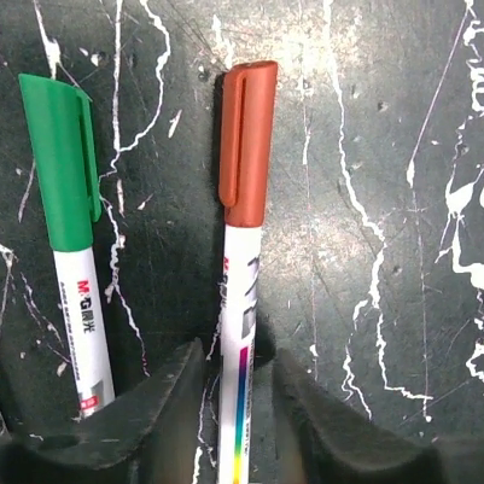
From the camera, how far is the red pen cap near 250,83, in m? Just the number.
0.113
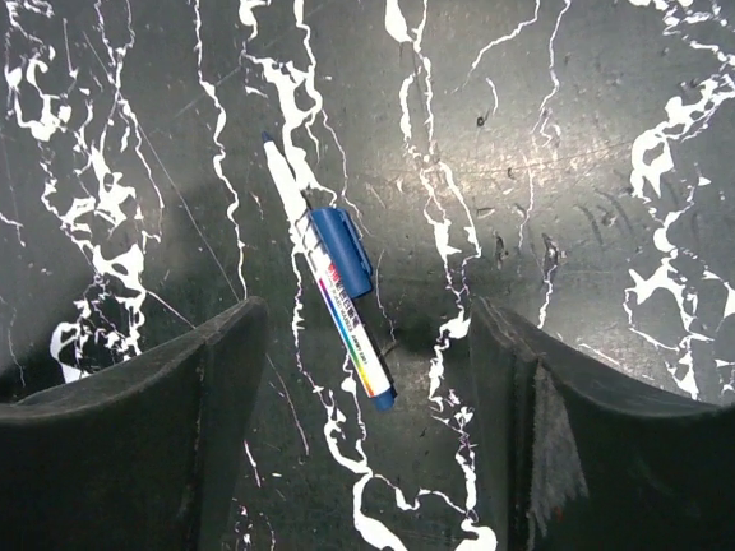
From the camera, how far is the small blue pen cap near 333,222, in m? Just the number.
0.218
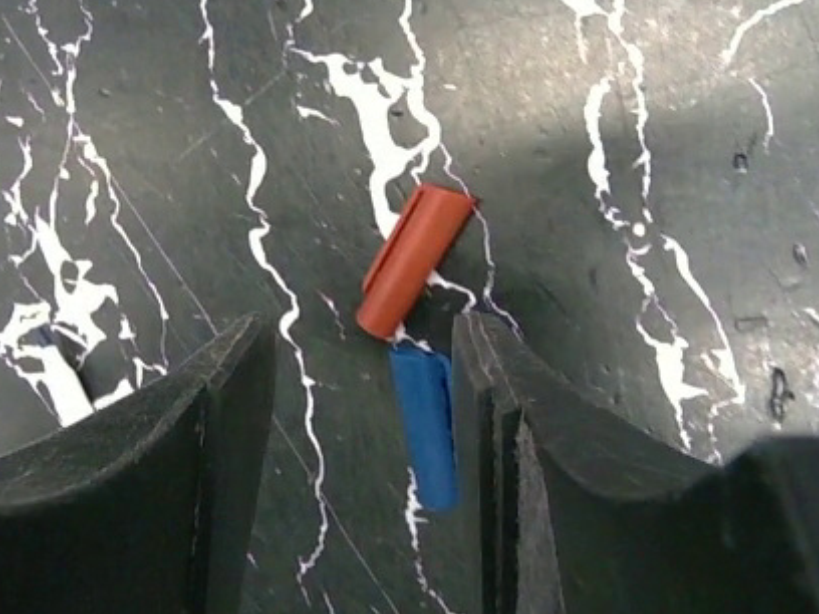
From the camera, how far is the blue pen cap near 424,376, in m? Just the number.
0.196
